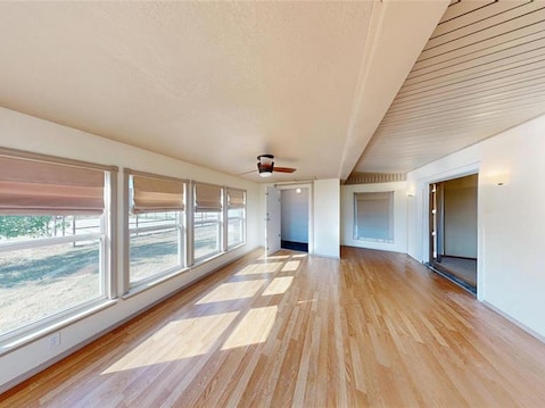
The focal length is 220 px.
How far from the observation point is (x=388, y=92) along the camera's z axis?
5.62 ft

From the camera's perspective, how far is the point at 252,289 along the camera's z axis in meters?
3.74

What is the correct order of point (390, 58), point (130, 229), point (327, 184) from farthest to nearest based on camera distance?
1. point (327, 184)
2. point (130, 229)
3. point (390, 58)

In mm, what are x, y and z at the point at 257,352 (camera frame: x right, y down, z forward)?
(-184, 1456, 2175)

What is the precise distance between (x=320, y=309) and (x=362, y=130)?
2.32 metres

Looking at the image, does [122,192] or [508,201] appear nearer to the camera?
[122,192]

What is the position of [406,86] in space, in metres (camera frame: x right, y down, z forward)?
(1.02, -0.94, 2.00)

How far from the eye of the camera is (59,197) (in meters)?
1.76

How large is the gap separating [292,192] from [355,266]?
3781 mm

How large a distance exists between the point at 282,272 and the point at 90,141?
4.00 metres

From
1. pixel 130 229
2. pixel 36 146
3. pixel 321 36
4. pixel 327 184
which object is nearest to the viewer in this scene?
pixel 321 36

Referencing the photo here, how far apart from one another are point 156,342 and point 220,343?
66cm

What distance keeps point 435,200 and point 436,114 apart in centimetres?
377

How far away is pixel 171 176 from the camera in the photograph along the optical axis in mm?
3222

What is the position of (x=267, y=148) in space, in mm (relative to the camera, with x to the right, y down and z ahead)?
(-118, -737, 2994)

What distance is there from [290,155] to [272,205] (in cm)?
331

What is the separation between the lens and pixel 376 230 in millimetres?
7506

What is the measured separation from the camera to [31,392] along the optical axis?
142 centimetres

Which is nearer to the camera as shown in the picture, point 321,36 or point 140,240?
point 321,36

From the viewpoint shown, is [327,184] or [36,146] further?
[327,184]

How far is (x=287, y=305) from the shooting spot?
3232 mm

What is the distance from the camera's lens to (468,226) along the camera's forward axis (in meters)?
6.47

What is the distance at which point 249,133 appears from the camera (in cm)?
238
